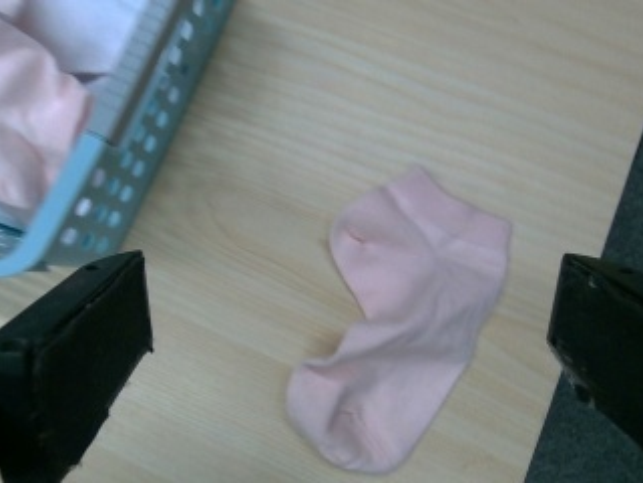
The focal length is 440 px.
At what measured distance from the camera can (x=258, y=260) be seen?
24.6cm

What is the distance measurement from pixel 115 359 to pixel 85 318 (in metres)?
0.014

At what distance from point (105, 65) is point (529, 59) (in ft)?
0.800

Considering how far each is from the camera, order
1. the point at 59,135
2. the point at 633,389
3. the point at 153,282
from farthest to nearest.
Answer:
the point at 153,282 → the point at 59,135 → the point at 633,389

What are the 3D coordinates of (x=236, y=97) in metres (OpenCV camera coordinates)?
(-0.051, -0.086, 0.260)

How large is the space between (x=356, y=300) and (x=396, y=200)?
0.197 ft

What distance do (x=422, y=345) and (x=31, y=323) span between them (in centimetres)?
20.4

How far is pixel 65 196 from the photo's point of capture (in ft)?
0.544

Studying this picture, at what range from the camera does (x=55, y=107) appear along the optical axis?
21.4 centimetres

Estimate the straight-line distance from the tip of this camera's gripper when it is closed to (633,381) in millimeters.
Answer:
63

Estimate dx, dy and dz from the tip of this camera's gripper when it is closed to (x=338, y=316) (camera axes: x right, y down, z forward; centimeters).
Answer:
(0.4, 3.5, 12.8)

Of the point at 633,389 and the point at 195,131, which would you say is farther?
the point at 195,131

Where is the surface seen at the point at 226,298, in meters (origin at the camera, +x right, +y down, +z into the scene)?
(-0.054, 0.032, 0.243)

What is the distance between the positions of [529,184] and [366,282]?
107 millimetres

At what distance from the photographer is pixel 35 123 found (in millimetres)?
215

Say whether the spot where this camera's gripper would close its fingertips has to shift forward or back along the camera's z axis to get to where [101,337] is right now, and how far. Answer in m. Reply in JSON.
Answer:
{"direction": "back", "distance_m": 0.040}

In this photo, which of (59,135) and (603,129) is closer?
(59,135)

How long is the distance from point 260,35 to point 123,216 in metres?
0.136

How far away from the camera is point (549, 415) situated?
2.790ft

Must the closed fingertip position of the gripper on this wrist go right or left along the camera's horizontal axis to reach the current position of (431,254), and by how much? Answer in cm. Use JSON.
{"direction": "right", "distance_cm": 5.4}

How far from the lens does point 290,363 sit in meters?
0.238

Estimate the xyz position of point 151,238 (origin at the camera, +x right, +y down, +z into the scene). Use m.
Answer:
(-0.098, -0.002, 0.250)

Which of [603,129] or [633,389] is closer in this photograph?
[633,389]

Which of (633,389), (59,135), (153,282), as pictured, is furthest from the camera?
(153,282)

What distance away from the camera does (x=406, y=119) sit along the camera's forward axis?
25.5 cm

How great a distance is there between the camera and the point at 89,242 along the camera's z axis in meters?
0.214

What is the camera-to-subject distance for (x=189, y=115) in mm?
260
